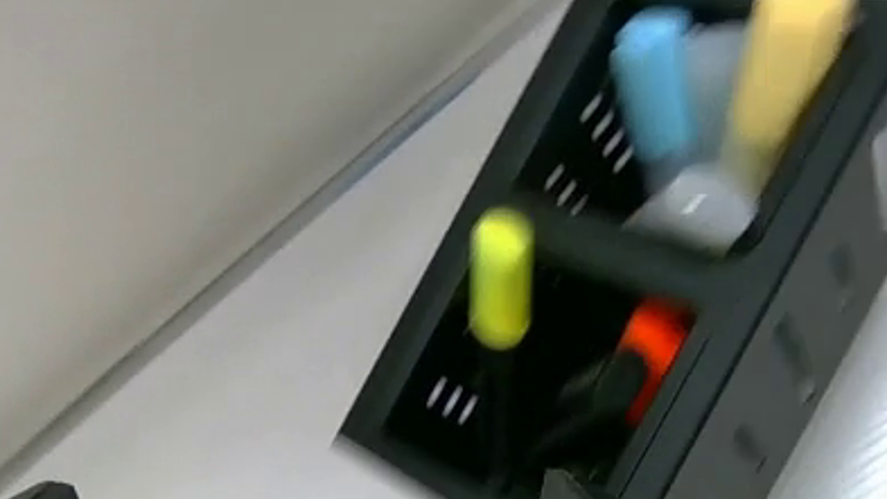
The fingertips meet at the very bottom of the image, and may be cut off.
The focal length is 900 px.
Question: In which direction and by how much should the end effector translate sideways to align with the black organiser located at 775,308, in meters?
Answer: It comes to 0.124 m to the right.

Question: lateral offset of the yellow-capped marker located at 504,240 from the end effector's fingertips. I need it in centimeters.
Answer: It comes to 5.7 cm to the right.

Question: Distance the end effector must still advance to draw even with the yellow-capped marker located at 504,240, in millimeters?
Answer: Looks like 130 mm.

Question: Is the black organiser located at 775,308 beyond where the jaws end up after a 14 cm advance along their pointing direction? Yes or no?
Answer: No.

